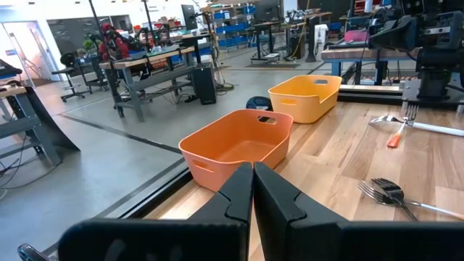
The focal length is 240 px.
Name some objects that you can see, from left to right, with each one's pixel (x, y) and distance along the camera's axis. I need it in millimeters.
1. black monitor: [188, 11]; 4368 mm
2. black computer tower: [203, 80]; 3581 mm
3. orange plastic basket: [212, 153]; 481 mm
4. blue storage bin: [228, 42]; 5697 mm
5. blue storage bin: [241, 39]; 5725 mm
6. black computer tower: [297, 46]; 5335 mm
7. orange plastic basket: [307, 98]; 567 mm
8. silver fork: [380, 198]; 337 mm
9. orange handled fork: [411, 112]; 578 mm

